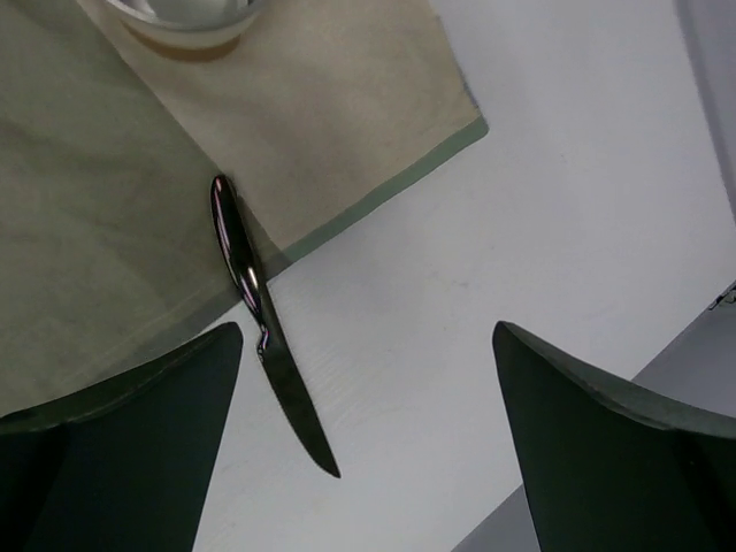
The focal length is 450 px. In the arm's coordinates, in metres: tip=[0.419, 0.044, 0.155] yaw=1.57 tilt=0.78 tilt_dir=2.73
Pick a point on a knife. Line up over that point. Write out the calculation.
Knife: pixel (238, 252)
Going straight down, the gripper lands at: (289, 274)
Offset right in the image ≈ -0.030 m
Offset up in the image ≈ 0.015 m
Image right, in the arm's axes = (cos(yaw), sin(yaw)) = (cos(1.57), sin(1.57)) = (0.001, 1.000)
Image up, in the arm's axes = (-sin(yaw), cos(yaw)) = (-1.000, 0.001)
Move = offset right * image right + offset up * image up = -0.030 * (0.001, 1.000) + 0.015 * (-1.000, 0.001) = (-0.015, -0.030) m
New position = tip + move = (0.419, 0.044) + (-0.015, -0.030) = (0.404, 0.014) m
Distance to move = sqrt((-0.015)^2 + (-0.030)^2) = 0.034 m
Lined up before moving (within 0.02 m)? 0.034 >= 0.02, so no
